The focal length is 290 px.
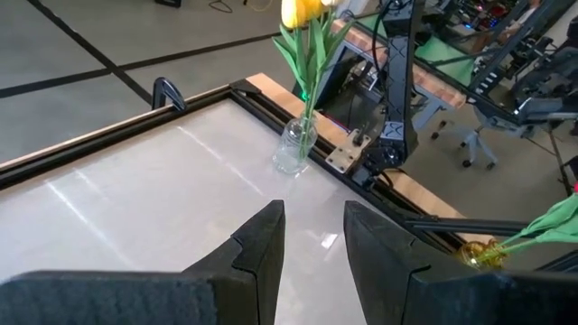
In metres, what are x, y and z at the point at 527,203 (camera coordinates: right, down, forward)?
(2.218, 0.361, 2.708)

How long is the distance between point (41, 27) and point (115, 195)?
2430 mm

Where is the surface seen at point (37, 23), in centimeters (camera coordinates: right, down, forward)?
(-180.3, -100.5, 206.4)

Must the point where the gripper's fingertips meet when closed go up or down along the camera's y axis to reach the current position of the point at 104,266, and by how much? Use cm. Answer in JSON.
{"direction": "down", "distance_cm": 11.0}

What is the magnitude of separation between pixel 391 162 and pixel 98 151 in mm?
522

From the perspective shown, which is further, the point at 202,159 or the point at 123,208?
the point at 202,159

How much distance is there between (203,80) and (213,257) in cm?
243.5

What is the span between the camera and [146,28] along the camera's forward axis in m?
2.552

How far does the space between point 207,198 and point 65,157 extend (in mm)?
219

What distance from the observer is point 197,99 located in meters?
0.641

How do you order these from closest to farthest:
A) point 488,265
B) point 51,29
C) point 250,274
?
point 250,274
point 488,265
point 51,29

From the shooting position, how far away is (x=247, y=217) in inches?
19.59

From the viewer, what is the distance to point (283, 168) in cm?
59.9

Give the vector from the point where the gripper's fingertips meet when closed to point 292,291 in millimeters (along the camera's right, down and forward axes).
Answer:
(-8, 169, 325)

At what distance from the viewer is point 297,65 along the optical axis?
1.537 feet

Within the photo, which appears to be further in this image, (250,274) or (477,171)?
(477,171)

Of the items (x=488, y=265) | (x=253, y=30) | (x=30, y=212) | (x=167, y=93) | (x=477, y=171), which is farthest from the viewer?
(x=253, y=30)

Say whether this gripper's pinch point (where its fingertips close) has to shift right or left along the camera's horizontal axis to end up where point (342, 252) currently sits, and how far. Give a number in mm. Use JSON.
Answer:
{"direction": "right", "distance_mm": 81}

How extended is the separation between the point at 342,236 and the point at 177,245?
0.287 meters

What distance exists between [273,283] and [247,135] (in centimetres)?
57.7

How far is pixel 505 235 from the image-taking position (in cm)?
49.7

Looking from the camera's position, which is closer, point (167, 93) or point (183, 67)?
point (167, 93)

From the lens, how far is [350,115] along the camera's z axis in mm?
2207

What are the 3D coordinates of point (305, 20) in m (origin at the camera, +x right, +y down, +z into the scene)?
(0.021, -0.206, 0.415)

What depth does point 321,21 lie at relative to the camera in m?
0.433

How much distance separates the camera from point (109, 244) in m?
0.387

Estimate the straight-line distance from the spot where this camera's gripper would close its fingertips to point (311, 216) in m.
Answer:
0.447
